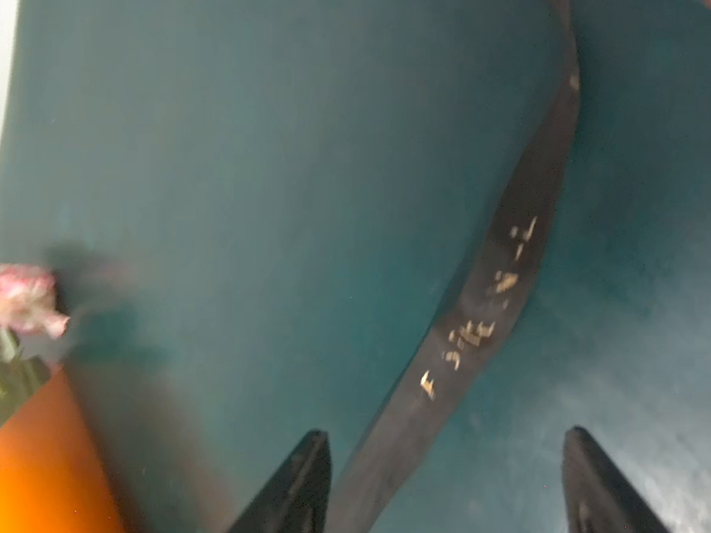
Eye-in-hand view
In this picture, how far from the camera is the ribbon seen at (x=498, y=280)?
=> About 150 mm from the camera.
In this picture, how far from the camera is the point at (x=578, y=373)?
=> About 137 mm from the camera.
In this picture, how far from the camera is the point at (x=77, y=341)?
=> About 413 mm from the camera.
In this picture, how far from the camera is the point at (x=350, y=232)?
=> About 195 mm from the camera.
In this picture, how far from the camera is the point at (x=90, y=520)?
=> About 370 mm from the camera.
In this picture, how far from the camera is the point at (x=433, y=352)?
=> About 176 mm from the camera.
